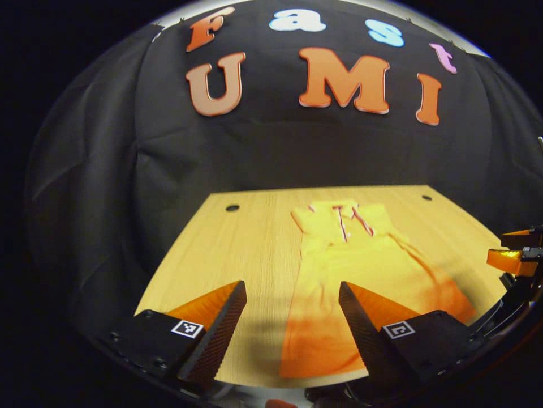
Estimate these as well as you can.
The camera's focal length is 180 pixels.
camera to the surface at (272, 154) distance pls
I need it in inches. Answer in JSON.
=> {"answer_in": 29.2}
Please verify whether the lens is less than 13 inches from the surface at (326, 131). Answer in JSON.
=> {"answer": false}
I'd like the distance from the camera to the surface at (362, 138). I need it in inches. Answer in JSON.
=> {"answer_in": 26.0}
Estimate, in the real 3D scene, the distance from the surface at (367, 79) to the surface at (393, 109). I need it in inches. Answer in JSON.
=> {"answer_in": 7.4}
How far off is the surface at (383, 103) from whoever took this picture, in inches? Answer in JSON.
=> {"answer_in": 21.3}
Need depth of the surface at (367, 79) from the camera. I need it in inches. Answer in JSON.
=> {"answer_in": 19.5}
